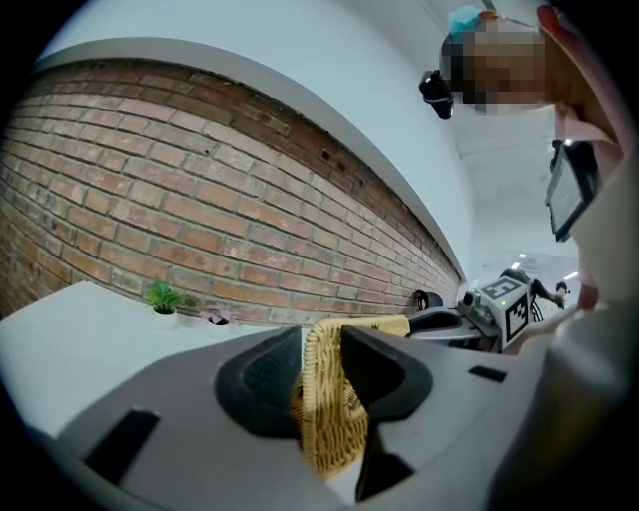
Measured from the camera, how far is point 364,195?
60.5cm

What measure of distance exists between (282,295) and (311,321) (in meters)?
0.159

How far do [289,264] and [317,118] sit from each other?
479 millimetres

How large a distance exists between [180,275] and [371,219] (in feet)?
2.335

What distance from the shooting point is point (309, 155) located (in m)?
0.454

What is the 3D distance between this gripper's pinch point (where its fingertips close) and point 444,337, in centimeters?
15.9

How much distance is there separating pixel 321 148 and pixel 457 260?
5.664 ft

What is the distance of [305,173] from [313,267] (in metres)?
0.317

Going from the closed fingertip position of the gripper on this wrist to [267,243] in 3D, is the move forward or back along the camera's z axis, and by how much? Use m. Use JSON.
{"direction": "forward", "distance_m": 0.310}

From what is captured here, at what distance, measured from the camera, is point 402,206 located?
770 mm

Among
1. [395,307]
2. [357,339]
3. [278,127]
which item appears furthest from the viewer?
[395,307]

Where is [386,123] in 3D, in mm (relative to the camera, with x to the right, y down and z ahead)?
(265, -518, 452)

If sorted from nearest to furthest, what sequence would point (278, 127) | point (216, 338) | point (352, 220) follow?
point (216, 338) < point (278, 127) < point (352, 220)

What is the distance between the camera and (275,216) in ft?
1.387

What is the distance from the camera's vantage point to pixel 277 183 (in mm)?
415

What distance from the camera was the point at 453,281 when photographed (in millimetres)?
1758

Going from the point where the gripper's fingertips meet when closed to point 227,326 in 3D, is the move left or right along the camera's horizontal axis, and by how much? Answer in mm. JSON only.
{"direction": "left", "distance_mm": 220}

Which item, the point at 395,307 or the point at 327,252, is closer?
the point at 327,252

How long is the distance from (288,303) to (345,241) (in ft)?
1.023

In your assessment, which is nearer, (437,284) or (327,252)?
(327,252)

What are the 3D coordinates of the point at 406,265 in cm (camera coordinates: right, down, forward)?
(54.1, 7.1, 85.8)

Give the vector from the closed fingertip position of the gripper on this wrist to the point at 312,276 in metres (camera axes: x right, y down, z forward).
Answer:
(-0.034, 0.023, 0.400)

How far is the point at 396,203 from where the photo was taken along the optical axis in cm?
73.6

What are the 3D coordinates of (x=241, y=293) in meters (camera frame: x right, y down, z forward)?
(-0.222, 0.112, 0.392)

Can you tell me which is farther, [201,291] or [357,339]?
[201,291]

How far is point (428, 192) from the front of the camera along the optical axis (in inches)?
26.52

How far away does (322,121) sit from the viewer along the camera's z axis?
388mm
